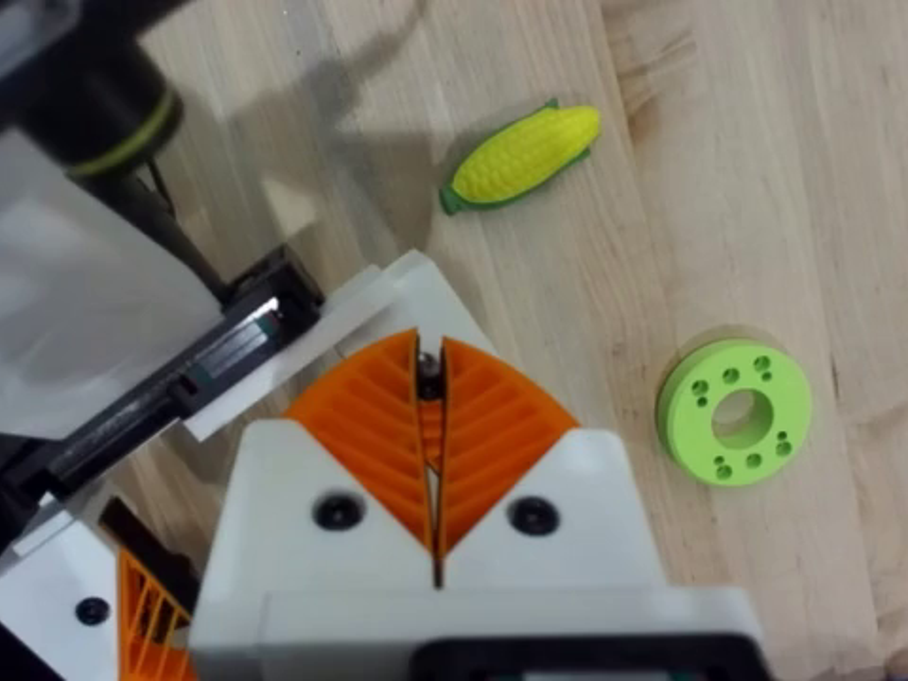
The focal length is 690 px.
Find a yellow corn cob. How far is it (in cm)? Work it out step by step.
Pixel: (528, 152)
Edges: (443, 201), (597, 113)
Apparent span = sqrt((597 - 443)^2 + (201 - 113)^2) = 177 px
True span ≈ 9.1 cm
Depth = focal length * true span / apparent span = 690 * 9.1 / 177 = 35.5 cm
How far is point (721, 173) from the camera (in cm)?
38.8
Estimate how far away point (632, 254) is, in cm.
39.5
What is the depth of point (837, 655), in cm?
47.9
